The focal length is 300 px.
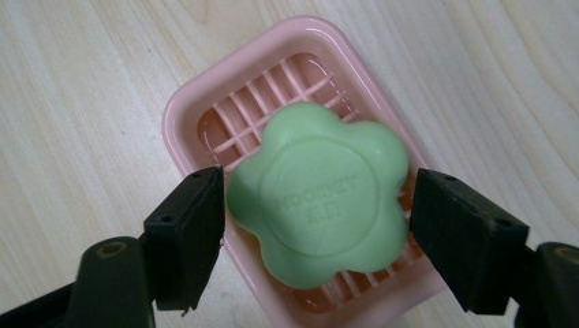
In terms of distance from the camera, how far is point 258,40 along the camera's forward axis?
119 mm

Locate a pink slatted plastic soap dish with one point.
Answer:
(198, 115)

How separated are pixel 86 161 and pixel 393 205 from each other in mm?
155

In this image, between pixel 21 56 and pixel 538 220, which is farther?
pixel 21 56

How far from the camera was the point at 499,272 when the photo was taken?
0.216 ft

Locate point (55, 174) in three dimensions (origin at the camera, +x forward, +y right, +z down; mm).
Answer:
(158, -125, 6)

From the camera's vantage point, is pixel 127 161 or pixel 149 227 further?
pixel 127 161

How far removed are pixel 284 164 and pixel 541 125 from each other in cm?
12.9

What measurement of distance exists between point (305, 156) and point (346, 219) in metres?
0.024

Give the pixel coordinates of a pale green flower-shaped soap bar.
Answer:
[321,192]

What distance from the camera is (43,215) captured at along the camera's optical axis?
15.8 centimetres

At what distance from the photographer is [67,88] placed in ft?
0.522

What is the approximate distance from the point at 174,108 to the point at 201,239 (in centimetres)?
6.5

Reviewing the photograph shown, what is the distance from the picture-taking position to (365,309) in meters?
0.116

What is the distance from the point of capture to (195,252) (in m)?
0.074

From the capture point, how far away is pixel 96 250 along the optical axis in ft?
0.207

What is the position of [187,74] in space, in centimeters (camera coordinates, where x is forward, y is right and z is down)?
(15.4, -5.3, -4.6)

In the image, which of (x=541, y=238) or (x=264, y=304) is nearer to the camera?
(x=264, y=304)

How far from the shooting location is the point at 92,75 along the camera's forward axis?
0.519 feet
